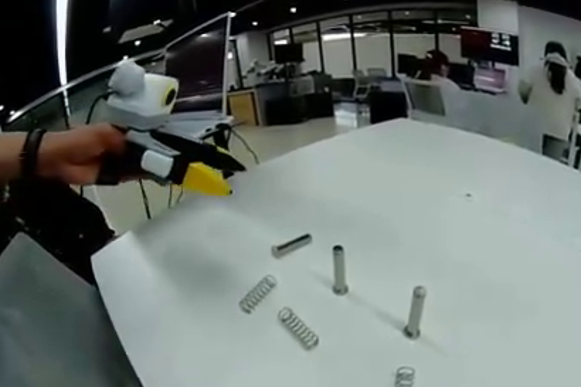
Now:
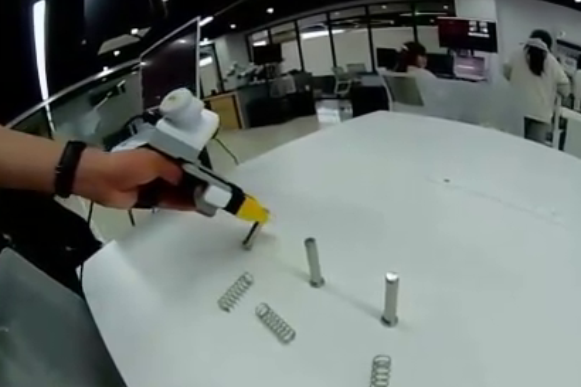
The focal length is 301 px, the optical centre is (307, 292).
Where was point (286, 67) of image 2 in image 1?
[307, 67]
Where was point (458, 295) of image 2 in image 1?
[478, 311]
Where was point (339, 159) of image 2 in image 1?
[361, 165]
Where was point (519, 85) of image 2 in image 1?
[539, 101]
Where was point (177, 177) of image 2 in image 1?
moved
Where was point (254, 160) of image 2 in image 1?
[275, 161]
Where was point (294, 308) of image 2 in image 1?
[316, 314]
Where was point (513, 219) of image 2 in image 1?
[532, 238]
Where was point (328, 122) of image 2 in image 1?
[345, 125]
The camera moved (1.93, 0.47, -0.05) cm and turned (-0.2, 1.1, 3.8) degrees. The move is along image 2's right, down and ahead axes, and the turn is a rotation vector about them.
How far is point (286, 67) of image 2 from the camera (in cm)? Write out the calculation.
Match in image 1: (307, 67)
Lens distortion: too large to triangulate
Depth ≈ 454.5 cm
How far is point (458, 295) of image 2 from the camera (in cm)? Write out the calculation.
Match in image 1: (478, 311)
Lens distortion: too large to triangulate
Depth ≈ 29.4 cm
